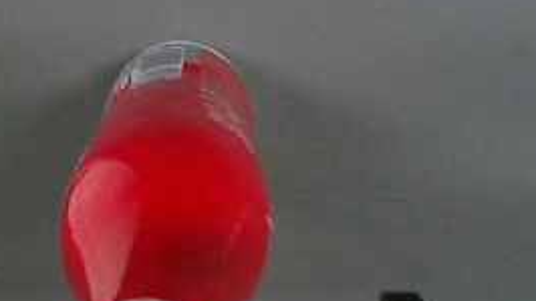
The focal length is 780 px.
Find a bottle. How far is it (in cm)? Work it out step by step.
Location: (166, 223)
Endpoints: (70, 279), (257, 283)
Apparent size = √((257 − 70)² + (283 − 279)²) = 187 px
Real size ≈ 3.9 cm
Distance from the camera = focal length × real size ÷ apparent size = 780 × 3.9 ÷ 187 = 16.3 cm
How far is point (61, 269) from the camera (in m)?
0.307
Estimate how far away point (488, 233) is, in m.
0.306
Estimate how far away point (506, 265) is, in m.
0.309
